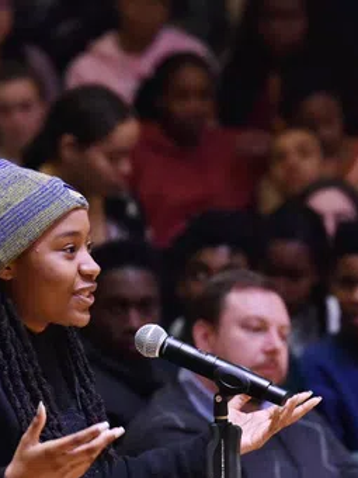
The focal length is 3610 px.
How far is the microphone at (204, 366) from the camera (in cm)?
536.3
